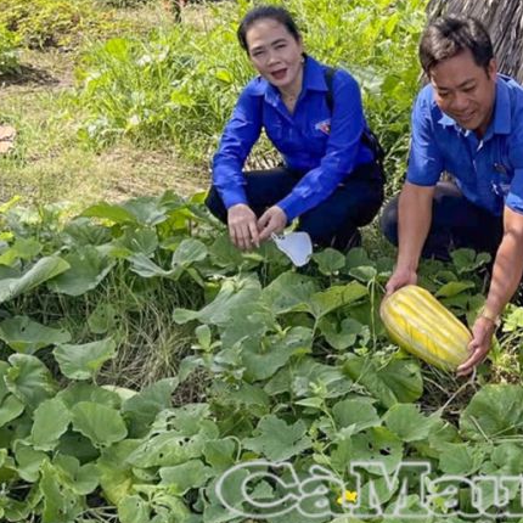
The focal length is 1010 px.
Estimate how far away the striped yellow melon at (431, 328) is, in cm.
302.1
